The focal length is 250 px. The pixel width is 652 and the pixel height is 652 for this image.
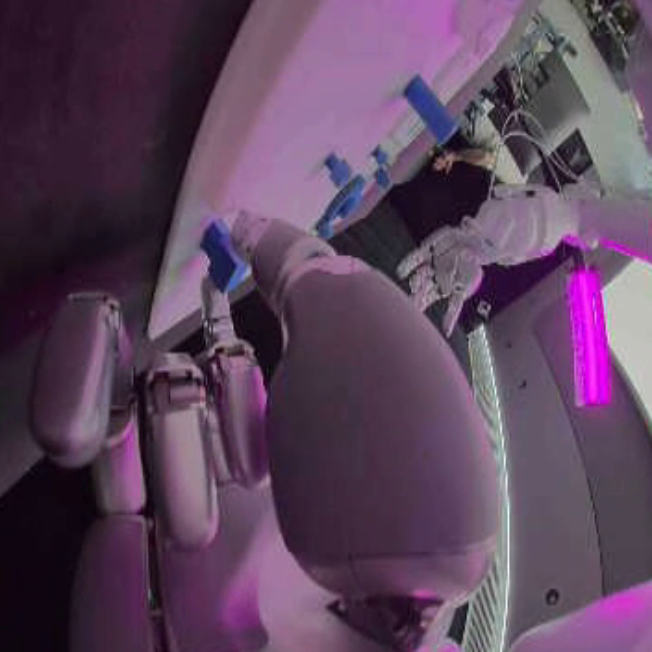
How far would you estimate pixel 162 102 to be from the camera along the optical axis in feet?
0.167

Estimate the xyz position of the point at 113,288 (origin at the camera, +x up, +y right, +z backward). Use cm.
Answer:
(1.5, -9.8, -8.9)

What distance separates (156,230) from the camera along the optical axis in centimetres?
9.0

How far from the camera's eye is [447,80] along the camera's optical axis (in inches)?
7.81

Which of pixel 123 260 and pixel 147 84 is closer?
pixel 147 84

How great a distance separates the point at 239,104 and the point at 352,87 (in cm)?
5.4

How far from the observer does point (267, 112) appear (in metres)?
0.065

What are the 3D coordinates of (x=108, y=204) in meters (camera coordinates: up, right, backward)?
(0.034, -0.071, -0.059)

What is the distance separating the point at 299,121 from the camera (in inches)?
3.25

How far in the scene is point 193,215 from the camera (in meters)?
0.096

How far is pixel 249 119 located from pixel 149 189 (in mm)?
43

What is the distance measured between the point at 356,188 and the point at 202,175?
0.744ft

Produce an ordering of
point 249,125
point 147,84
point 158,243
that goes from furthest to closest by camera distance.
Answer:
point 158,243 > point 249,125 > point 147,84

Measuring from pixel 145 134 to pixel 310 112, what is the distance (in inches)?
2.32

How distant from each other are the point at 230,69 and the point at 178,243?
0.069 m

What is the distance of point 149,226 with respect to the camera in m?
0.084

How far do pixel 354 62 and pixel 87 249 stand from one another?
0.372 ft

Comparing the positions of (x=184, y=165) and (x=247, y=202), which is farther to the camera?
(x=247, y=202)

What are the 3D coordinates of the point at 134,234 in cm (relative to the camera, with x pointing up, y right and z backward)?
(3.1, -7.7, -7.9)

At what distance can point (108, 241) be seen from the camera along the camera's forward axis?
6.9cm

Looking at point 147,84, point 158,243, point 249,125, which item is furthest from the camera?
point 158,243

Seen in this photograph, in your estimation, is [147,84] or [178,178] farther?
[178,178]

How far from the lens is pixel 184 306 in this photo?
0.530 ft
